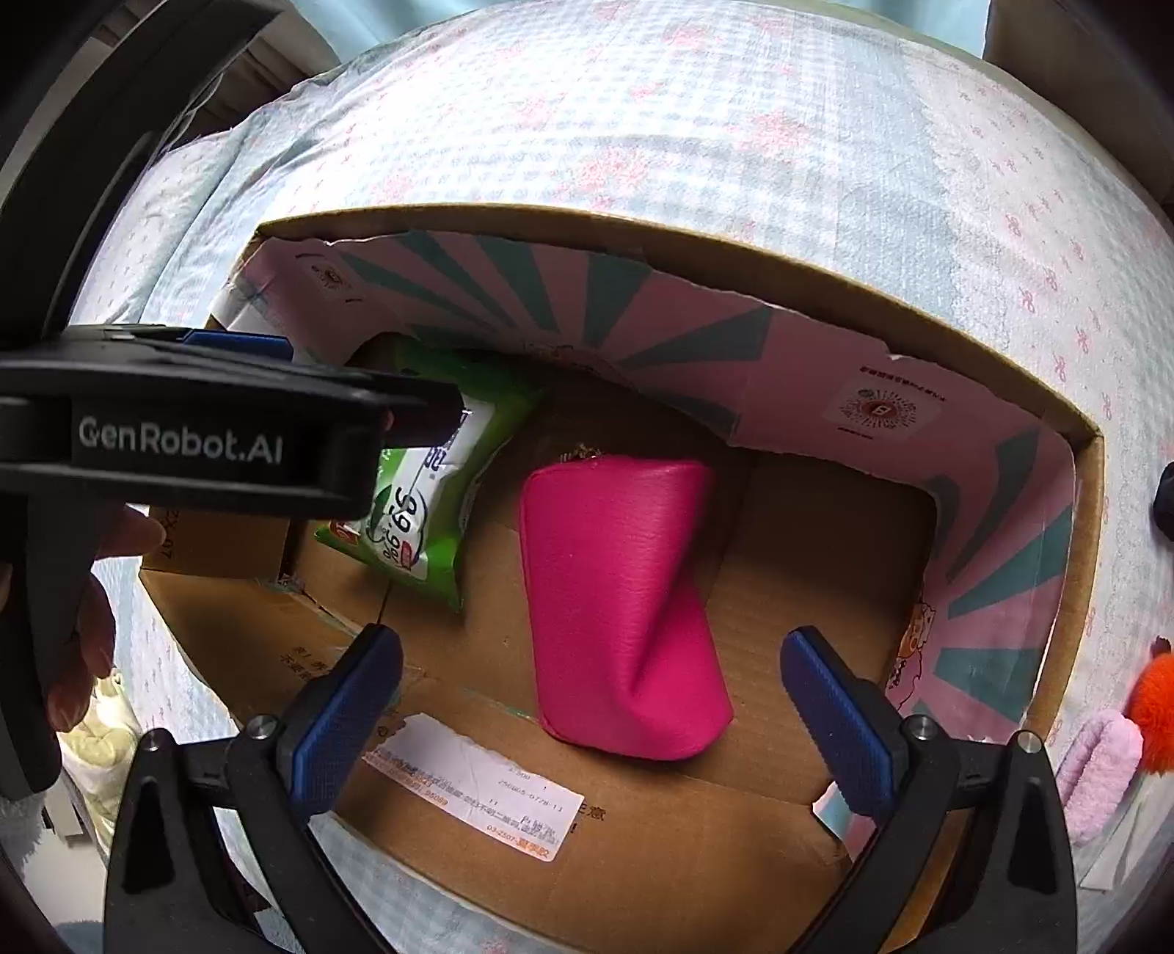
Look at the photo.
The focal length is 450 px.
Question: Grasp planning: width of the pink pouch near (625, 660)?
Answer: 58mm

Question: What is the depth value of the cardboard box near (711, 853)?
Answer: 108mm

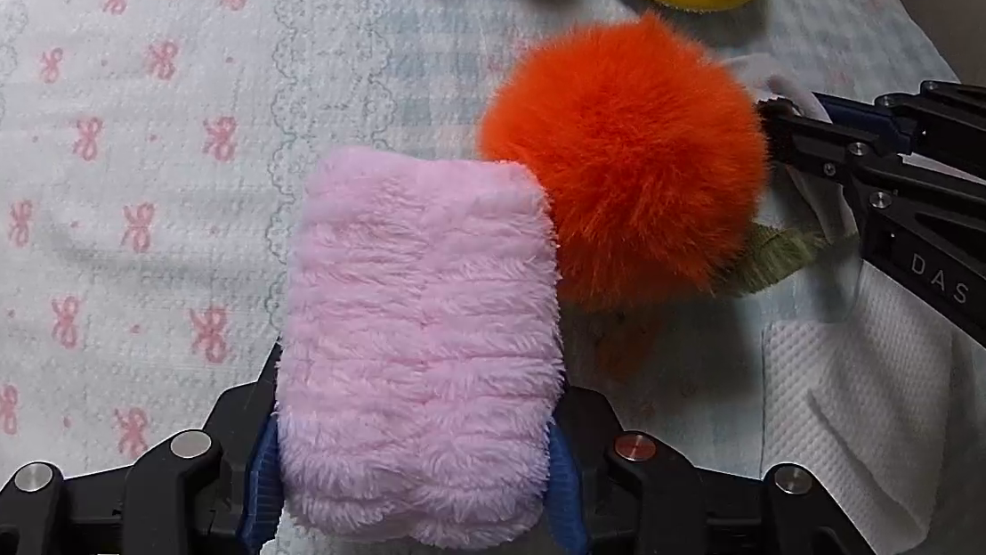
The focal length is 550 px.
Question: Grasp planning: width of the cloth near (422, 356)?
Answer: 48mm

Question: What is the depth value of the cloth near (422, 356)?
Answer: 87mm

